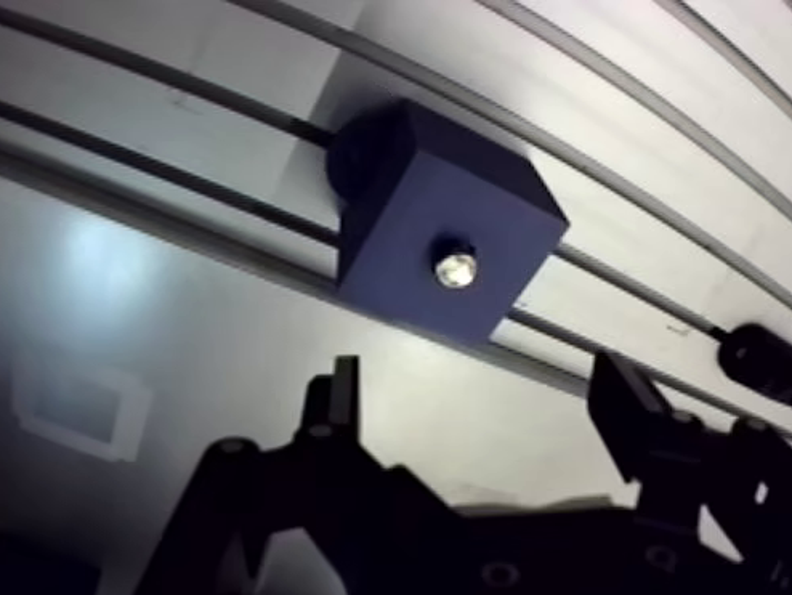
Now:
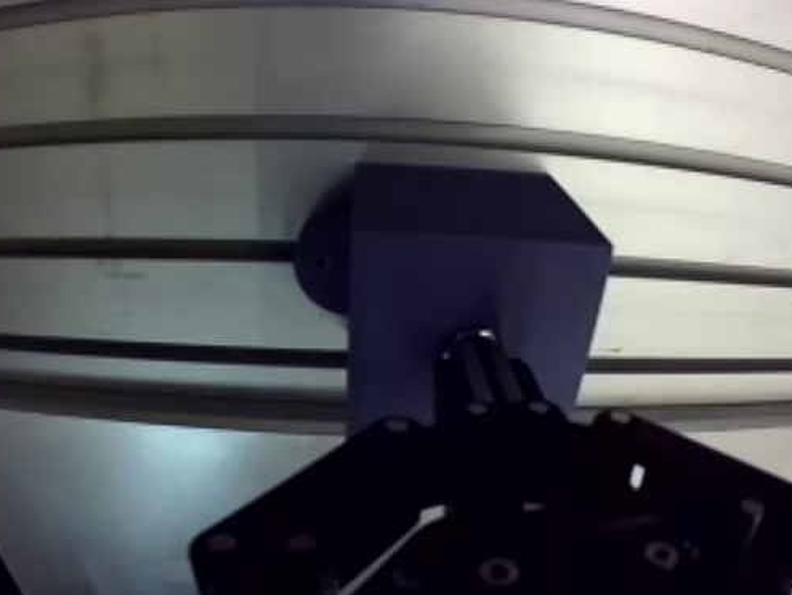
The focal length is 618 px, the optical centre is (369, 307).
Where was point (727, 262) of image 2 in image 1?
[624, 272]
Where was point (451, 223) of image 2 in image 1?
[473, 165]
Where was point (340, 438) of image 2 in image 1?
[303, 297]
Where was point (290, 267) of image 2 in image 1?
[324, 151]
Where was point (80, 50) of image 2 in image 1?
out of view
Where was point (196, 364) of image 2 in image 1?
[206, 198]
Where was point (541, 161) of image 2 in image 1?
[526, 148]
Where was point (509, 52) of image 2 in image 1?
[536, 63]
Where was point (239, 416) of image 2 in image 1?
[224, 251]
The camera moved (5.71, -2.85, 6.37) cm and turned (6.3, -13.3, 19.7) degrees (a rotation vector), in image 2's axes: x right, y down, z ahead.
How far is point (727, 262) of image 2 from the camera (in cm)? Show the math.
Match in image 1: (624, 272)
Lens distortion: too large to triangulate
Depth ≈ 24.3 cm
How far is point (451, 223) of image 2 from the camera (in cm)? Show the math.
Match in image 1: (473, 165)
Lens distortion: small
Without the rotation = (473, 165) rotated by (-6.3, 13.3, -19.7) degrees = (576, 175)
Disparity in x = 576 − 451 = 125 px
Pixels from centre = 576 − 369 = 207 px
Depth = (focal length × move right − pixels from centre × move ahead) / disparity = (618 × 5.71 − 207 × 6.37) / 125 = (3528.78 − 1318.59) / 125 = 2210.19 / 125 = 17.7 cm
